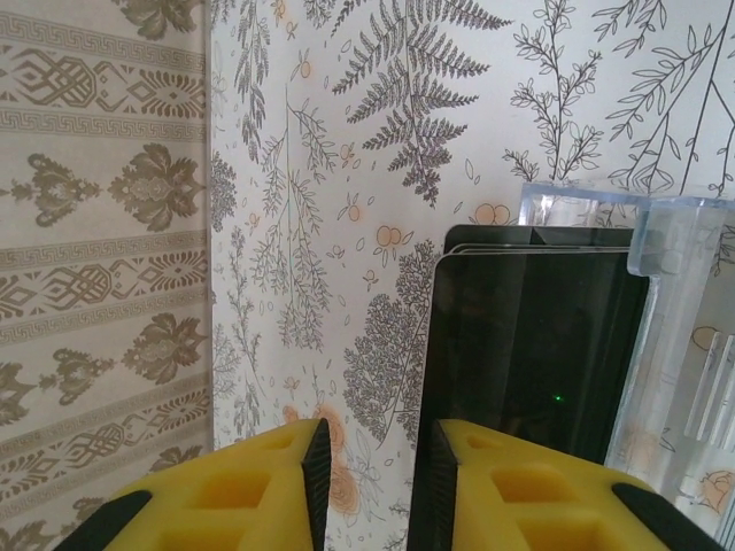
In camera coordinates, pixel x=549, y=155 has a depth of 18 centimetres.
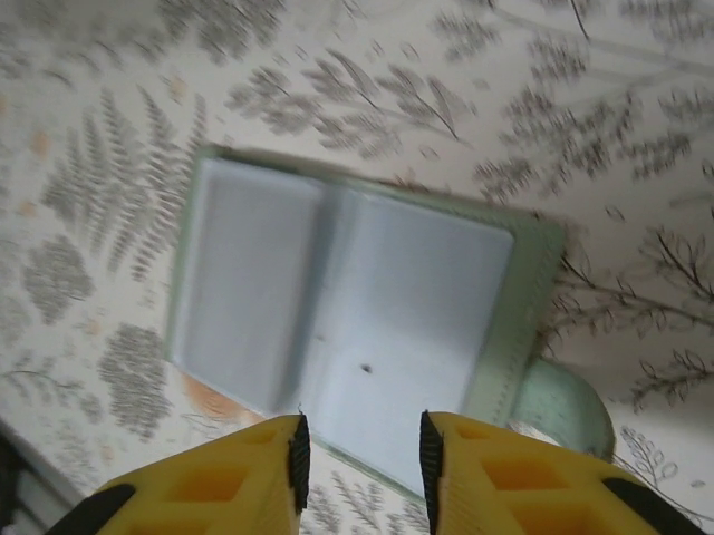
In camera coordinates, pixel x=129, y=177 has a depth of 23 centimetres.
